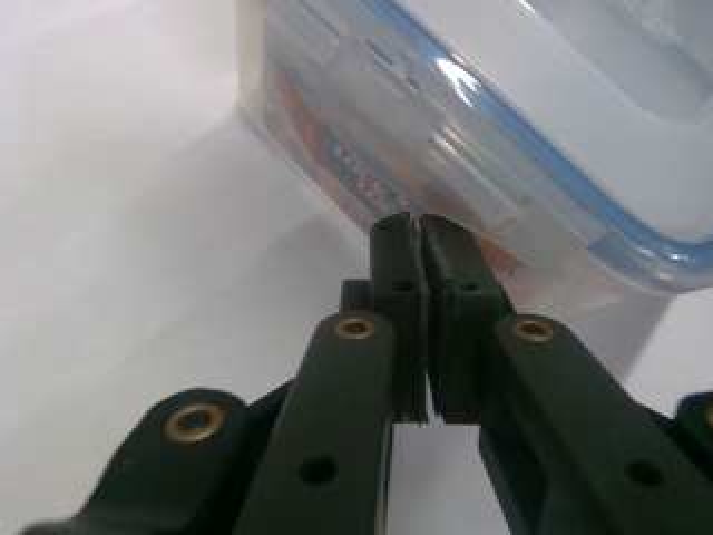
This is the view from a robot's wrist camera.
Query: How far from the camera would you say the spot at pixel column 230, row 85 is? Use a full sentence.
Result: The estimated depth of the spot at pixel column 230, row 85 from the camera is 0.224 metres.
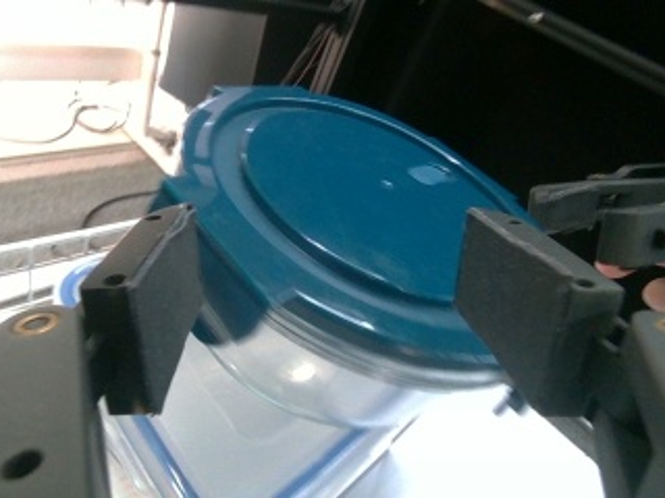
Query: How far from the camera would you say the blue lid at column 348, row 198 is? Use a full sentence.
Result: The estimated depth of the blue lid at column 348, row 198 from the camera is 0.164 metres.
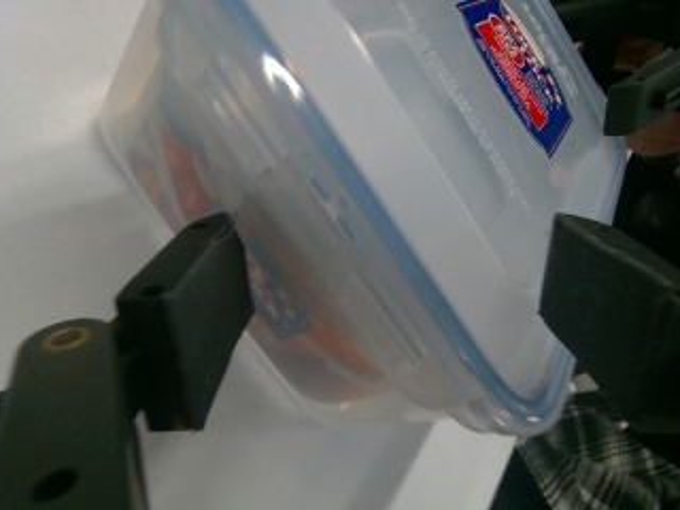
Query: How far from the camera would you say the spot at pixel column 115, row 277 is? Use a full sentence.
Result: The estimated depth of the spot at pixel column 115, row 277 from the camera is 0.116 metres.
